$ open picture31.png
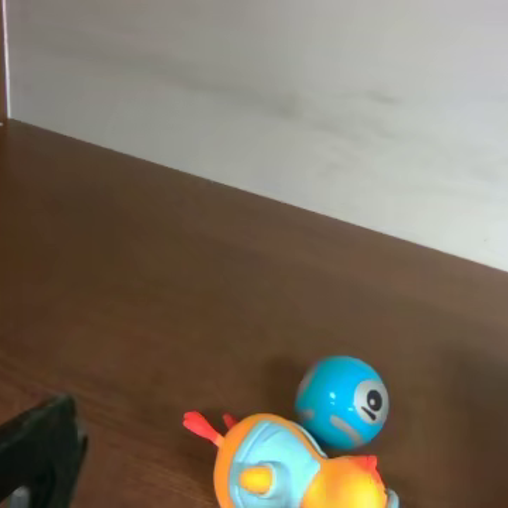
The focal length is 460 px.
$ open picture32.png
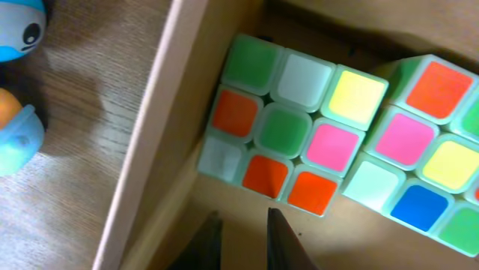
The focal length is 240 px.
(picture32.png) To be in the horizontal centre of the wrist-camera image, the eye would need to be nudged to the right.
